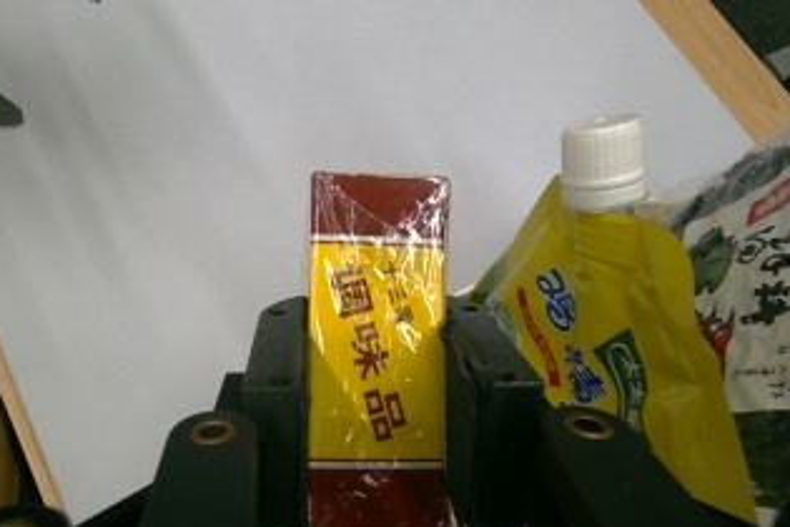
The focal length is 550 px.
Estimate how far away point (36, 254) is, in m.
0.34
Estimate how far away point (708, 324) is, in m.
0.23
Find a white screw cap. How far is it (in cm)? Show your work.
Pixel: (603, 159)
Opposite edges: (599, 118), (606, 208)
Span in the image = sqrt((606 - 599)^2 + (208 - 118)^2) = 90 px
True span: about 2.3 cm
Depth = focal length * true span / span in the image = 550 * 2.3 / 90 = 14.1 cm
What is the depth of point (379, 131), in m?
0.37
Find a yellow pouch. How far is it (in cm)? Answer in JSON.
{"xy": [608, 327], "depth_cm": 15.8}
